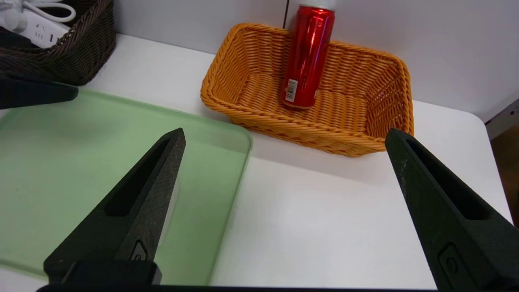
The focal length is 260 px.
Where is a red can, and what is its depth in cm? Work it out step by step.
Position in the image: (316, 16)
Opposite edges: (290, 52), (325, 59)
Size in pixels = sqrt((325 - 290)^2 + (59 - 52)^2) = 36 px
True size: about 5.4 cm
Depth = focal length * true size / size in pixels = 260 * 5.4 / 36 = 39.0 cm
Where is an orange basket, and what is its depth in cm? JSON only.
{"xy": [363, 106], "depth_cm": 47.0}
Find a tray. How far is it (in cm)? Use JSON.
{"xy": [74, 142], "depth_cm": 39.9}
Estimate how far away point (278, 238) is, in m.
0.35
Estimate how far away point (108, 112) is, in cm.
43.4
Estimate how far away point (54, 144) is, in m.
0.39
